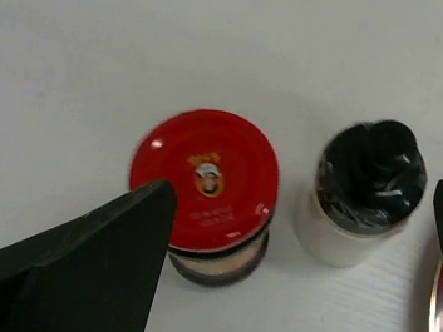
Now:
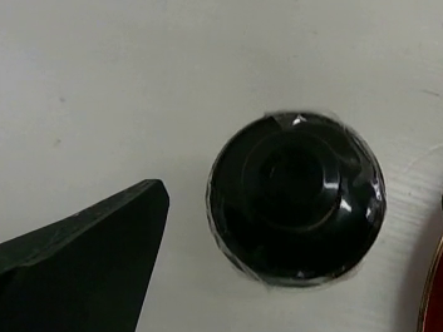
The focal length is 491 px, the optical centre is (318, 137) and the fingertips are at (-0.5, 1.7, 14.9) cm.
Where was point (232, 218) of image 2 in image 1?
[349, 177]
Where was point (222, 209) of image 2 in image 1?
[344, 171]
